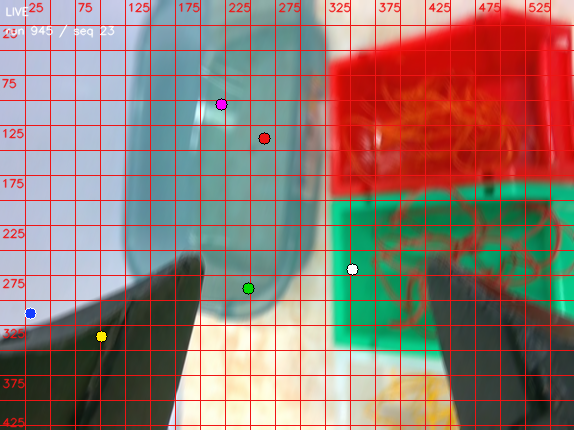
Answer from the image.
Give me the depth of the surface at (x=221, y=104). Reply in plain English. The camera depth at the surface at (x=221, y=104) is 51.5 cm.
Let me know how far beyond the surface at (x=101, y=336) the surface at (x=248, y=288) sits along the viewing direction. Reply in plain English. The depth gap between the surface at (x=101, y=336) and the farther surface at (x=248, y=288) is 38.7 cm.
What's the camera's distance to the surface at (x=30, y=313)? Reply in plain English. The depth of the surface at (x=30, y=313) is 41.3 cm.
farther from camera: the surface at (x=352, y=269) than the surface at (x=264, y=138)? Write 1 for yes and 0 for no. 0
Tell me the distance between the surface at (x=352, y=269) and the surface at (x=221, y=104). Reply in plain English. In the real scene, the surface at (x=352, y=269) and the surface at (x=221, y=104) are separated by 30.6 cm, point to point.
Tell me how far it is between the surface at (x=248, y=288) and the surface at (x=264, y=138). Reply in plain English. The distance from the surface at (x=248, y=288) to the surface at (x=264, y=138) is 18.1 cm.
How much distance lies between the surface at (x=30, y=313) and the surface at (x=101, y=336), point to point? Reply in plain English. The vector from the surface at (x=30, y=313) to the surface at (x=101, y=336) has a length of 40.7 cm.
